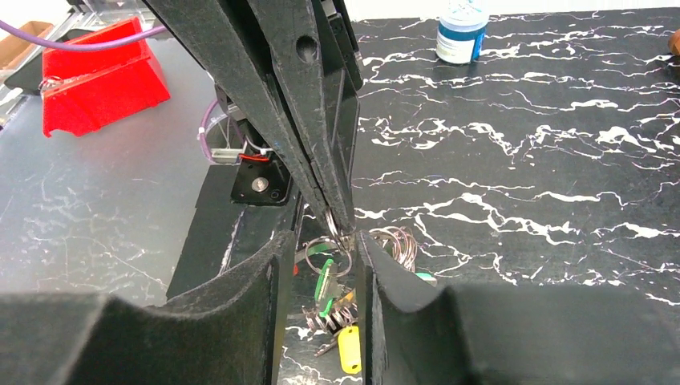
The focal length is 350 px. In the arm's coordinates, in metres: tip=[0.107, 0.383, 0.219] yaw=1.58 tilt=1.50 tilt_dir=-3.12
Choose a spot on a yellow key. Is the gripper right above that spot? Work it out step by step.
Yellow key: at (348, 337)
Spot straight below the gripper: (354, 345)
Error right in the picture ≈ -0.005 m
Error up in the picture ≈ 0.003 m
Picture right, in the arm's axes = (cos(yaw), sin(yaw)) = (cos(1.58), sin(1.58)) = (-0.009, 1.000)
Picture up, in the arm's axes = (-sin(yaw), cos(yaw)) = (-1.000, -0.009)
Move = error right * picture right + error up * picture up = -0.005 * (-0.009, 1.000) + 0.003 * (-1.000, -0.009) = (-0.003, -0.005) m
Goal = tip + move = (0.107, 0.383) + (-0.003, -0.005) = (0.104, 0.378) m
Length of the move = sqrt((-0.003)^2 + (-0.005)^2) = 0.006 m
Lined up (within 0.02 m)? 0.006 < 0.02, so yes
